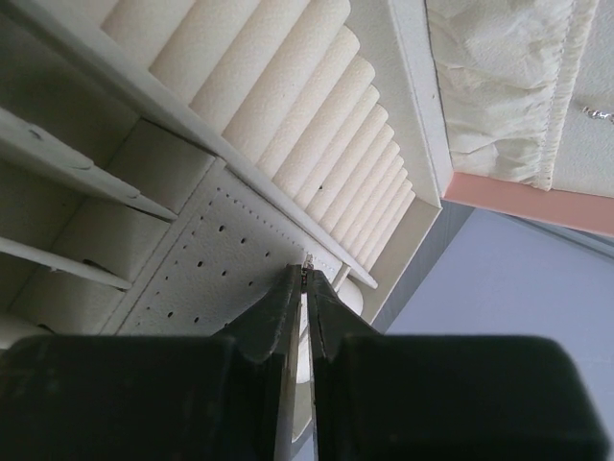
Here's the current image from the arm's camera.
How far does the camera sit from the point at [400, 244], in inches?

Close to 9.0 in.

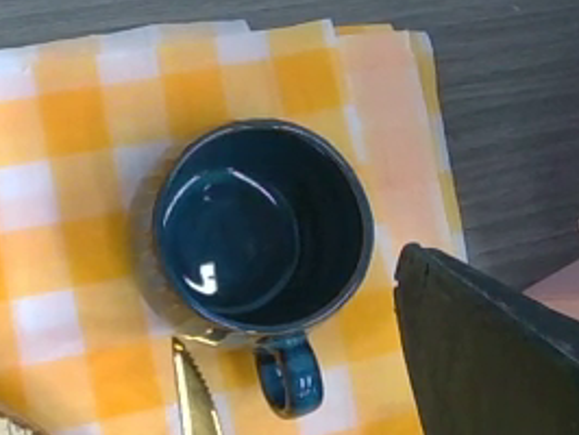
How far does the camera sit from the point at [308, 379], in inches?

Close to 11.6 in.

